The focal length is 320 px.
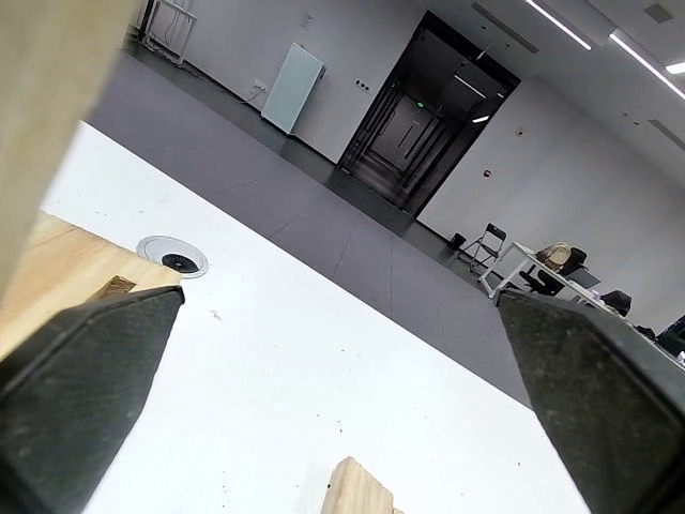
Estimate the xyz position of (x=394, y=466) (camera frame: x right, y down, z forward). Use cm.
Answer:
(4.1, 14.4, 24.6)

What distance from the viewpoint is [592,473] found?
0.201 ft

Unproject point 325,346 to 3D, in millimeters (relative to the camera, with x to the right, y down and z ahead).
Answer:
(-14, 69, 316)

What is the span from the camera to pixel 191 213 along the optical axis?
1.226 ft

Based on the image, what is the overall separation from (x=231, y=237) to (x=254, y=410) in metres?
0.23

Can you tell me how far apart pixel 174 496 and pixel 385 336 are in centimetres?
27.8

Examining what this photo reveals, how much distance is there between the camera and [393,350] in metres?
0.38

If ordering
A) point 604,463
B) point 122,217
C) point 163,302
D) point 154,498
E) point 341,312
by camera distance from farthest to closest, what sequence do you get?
point 341,312, point 122,217, point 154,498, point 163,302, point 604,463

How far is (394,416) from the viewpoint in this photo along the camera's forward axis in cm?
29.2

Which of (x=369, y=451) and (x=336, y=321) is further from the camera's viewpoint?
(x=336, y=321)

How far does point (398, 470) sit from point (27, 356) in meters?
0.25

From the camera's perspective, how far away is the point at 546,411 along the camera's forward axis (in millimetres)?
75

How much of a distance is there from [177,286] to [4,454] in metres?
0.06

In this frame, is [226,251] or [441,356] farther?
[441,356]

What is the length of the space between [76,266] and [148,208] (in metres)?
0.16

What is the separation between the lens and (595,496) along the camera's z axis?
60 mm

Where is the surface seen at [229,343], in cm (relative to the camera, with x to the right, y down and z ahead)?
(-8.5, 5.2, 25.1)

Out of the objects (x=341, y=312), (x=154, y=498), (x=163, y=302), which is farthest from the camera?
(x=341, y=312)

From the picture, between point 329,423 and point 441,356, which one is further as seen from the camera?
point 441,356

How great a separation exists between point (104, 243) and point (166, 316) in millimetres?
179

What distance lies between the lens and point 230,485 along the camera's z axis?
172mm

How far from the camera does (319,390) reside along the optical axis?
0.869 feet

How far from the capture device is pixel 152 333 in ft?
0.27
